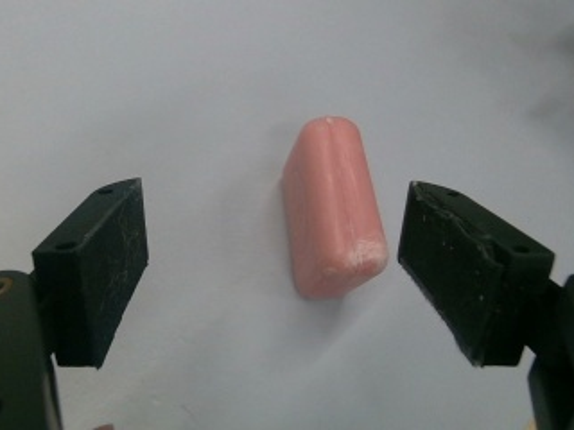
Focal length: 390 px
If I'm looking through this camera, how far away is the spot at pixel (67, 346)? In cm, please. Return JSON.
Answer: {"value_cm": 7.3}
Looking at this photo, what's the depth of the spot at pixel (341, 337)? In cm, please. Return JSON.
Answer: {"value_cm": 19.5}
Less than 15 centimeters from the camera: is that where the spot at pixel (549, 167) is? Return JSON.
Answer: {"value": false}
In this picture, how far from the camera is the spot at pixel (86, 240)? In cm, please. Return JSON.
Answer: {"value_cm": 7.2}
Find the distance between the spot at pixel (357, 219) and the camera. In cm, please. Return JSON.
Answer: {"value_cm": 16.2}
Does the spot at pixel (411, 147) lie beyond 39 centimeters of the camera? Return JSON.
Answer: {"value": false}
